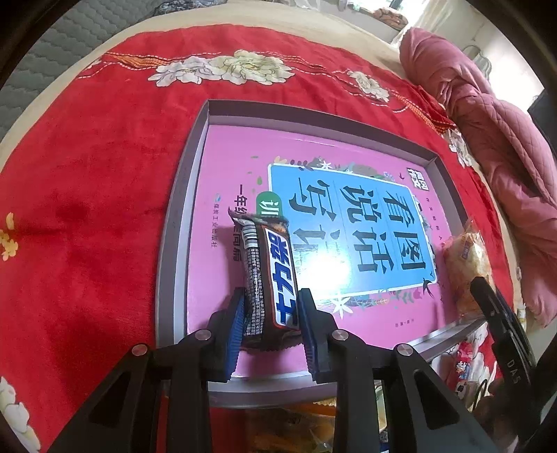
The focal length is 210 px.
<question>I'd like the distance from the camera to the spot at pixel [379, 167]. Measure in centimeters. No need to be exact. Say it as you would aloud.</question>
<answer>Twenty-one centimetres</answer>
<question>Which of these is closer to the viewer: the spot at pixel [396, 229] or the spot at pixel [177, 329]?</question>
<answer>The spot at pixel [177, 329]</answer>
<question>Quick check: how far is the spot at pixel [341, 241] from the spot at pixel [379, 167], in centimeters? No need to be exact. Say it as you would aloud.</question>
<answer>Twelve centimetres</answer>
<question>What's the distance to the spot at pixel [388, 351] from the camera position, in centimeters? No need to be exact. Say it as you would aloud.</question>
<answer>Seven centimetres</answer>
<question>Is the spot at pixel [320, 108] further back in the scene than the spot at pixel [341, 241]?</question>
<answer>Yep</answer>
